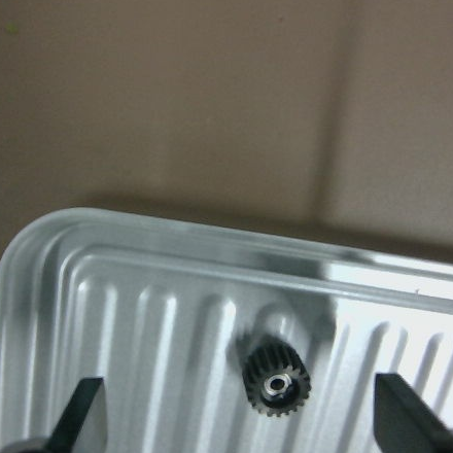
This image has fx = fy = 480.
(1) Estimate depth: the small black bearing gear. I need it in inches. Round it.
Solution: around 6 inches
